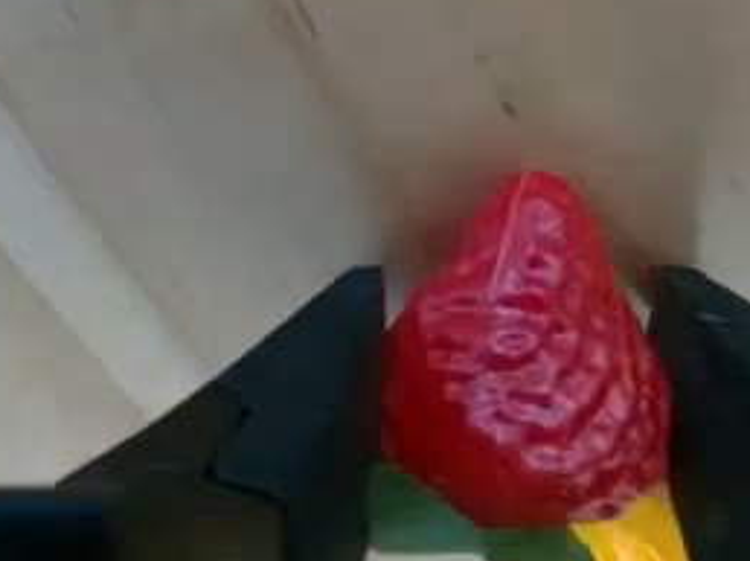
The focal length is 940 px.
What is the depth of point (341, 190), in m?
0.108
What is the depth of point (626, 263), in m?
0.111
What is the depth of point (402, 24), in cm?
9.7
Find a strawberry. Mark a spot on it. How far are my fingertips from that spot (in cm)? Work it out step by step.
Where the fingertips would meet: pixel (522, 308), depth: about 11.0 cm
Strawberry: pixel (518, 353), depth: about 9.0 cm
Ahead = object depth - fingertip depth = 9.0 - 11.0 = -2.0 cm
Right of the fingertips: about -0.2 cm
Down from the fingertips: about 0.1 cm
Distance = sqrt(ahead^2 + right^2 + down^2) = sqrt((-2.0)^2 + (-0.2)^2 + 0.1^2) = 2.0 cm
